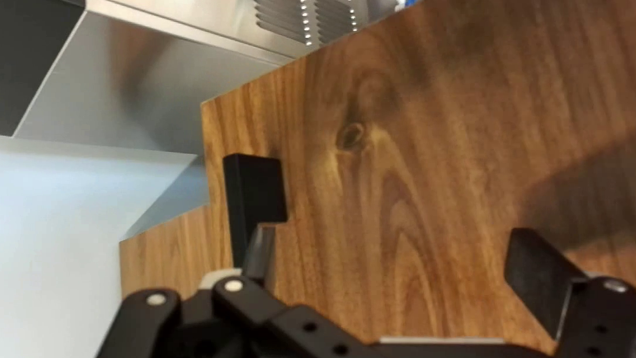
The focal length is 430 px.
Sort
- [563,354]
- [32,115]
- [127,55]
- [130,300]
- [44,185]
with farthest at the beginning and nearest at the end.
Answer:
[44,185] → [32,115] → [127,55] → [130,300] → [563,354]

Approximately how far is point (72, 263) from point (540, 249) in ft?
2.673

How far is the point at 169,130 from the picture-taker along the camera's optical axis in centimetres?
72.9

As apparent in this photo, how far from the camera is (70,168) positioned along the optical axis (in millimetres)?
802

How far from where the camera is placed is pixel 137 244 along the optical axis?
73.4 centimetres

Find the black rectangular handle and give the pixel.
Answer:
(256, 185)

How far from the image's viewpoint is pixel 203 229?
0.568m

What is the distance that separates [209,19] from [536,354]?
49.3 centimetres

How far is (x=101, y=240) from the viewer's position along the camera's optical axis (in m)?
0.800

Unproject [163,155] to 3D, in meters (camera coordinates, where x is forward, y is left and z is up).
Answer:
(0.926, 0.334, 0.051)

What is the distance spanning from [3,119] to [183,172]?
38.6 cm

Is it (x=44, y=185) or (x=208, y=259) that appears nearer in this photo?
(x=208, y=259)

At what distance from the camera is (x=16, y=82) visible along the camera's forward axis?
50.6cm

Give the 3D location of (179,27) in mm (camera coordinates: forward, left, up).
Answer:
(469, 150, 164)

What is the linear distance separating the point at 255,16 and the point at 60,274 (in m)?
0.561

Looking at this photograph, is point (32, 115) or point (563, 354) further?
point (32, 115)

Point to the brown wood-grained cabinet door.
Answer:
[428,155]

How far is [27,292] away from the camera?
70.9 cm

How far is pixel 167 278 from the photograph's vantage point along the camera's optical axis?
64.3 centimetres
